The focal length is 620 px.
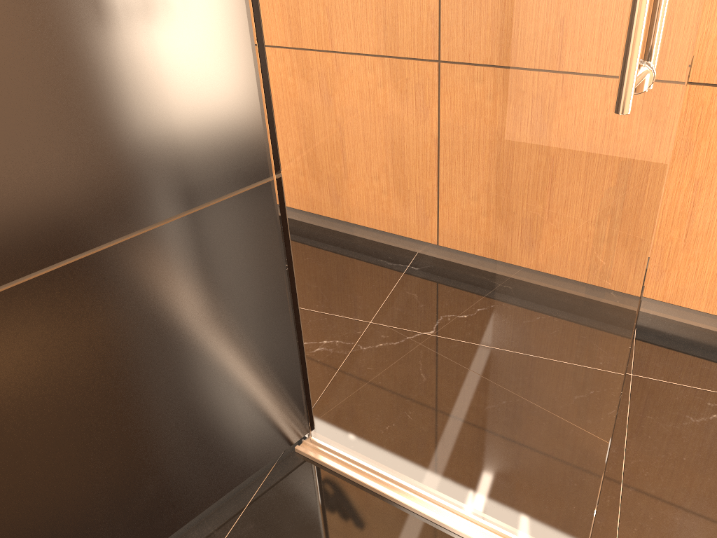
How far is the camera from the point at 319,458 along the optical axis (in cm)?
194

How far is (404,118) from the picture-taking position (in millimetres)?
1232

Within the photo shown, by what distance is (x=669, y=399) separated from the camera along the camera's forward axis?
2094 mm

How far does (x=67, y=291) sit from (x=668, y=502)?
5.45 ft

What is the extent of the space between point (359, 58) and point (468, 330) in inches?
24.7

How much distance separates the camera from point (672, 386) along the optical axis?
2146 mm

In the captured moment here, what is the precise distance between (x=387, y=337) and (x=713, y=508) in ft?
3.46

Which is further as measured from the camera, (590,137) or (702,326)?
(702,326)

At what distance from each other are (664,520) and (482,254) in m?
1.02

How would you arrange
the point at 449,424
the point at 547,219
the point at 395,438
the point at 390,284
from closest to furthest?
1. the point at 547,219
2. the point at 390,284
3. the point at 449,424
4. the point at 395,438

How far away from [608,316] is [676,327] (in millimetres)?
1464

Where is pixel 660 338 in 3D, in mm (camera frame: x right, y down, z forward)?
(1152, 266, 2367)

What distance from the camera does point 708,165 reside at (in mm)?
2081

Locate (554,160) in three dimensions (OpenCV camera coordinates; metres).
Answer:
(0.35, -0.19, 1.10)

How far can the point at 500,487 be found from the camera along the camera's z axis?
1.58m

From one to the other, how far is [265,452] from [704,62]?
1.82 meters

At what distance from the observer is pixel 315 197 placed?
4.84 ft

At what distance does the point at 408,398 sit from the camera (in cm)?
162

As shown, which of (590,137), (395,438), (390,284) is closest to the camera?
(590,137)

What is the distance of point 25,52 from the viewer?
3.46ft

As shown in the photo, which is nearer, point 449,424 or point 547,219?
point 547,219

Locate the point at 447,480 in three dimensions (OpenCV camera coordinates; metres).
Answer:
(0.24, 0.58, 1.69)

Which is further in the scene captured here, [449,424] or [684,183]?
[684,183]
